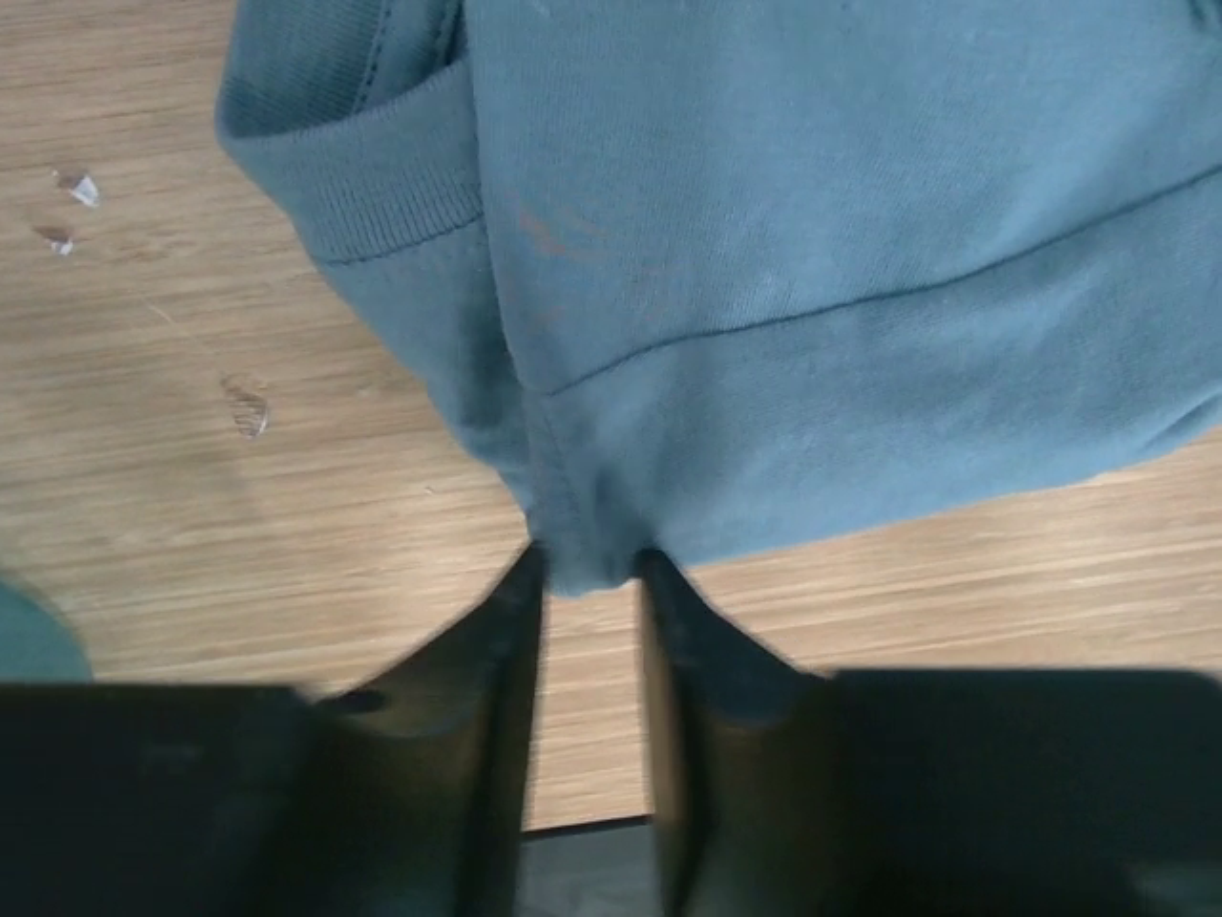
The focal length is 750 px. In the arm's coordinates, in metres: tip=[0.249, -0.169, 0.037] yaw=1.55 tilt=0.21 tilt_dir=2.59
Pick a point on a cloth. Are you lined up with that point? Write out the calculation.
Cloth: at (757, 276)
Spot straight below the gripper: (596, 554)
Gap right in the image ≈ 0.030 m
Gap up in the image ≈ 0.052 m
Image right, in the arm's axes = (cos(yaw), sin(yaw)) = (cos(1.55), sin(1.55)) = (0.021, 1.000)
Image up, in the arm's axes = (-sin(yaw), cos(yaw)) = (-1.000, 0.021)
Move = gap right * image right + gap up * image up = 0.030 * (0.021, 1.000) + 0.052 * (-1.000, 0.021) = (-0.051, 0.031) m
New position = tip + move = (0.249, -0.169) + (-0.051, 0.031) = (0.198, -0.138) m
Length of the move = sqrt((-0.051)^2 + 0.031^2) = 0.060 m
Lined up (within 0.02 m)? 0.060 >= 0.02, so no
